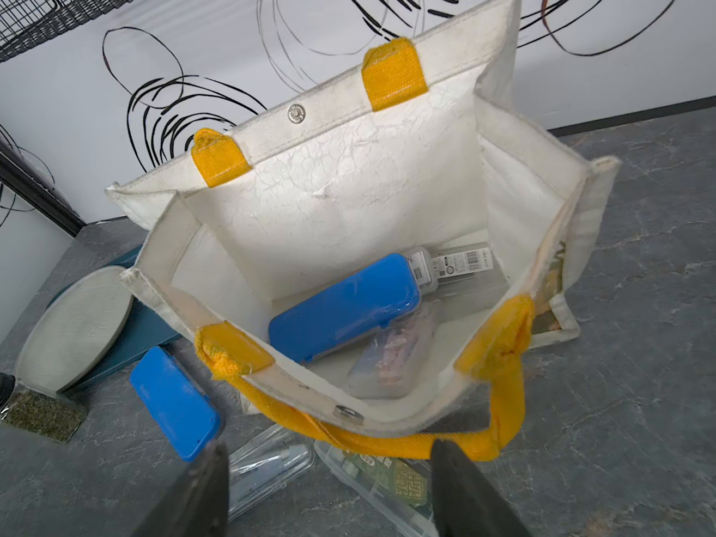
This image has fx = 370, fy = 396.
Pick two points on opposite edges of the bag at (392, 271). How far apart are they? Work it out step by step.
Physical size ~ 20.1 cm
Edges: (204, 362), (618, 164)
Size in the image = sqrt((618 - 204)**2 + (362 - 164)**2) = 459 px
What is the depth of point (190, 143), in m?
0.622
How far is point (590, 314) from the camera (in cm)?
30.9
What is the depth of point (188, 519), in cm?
6.9
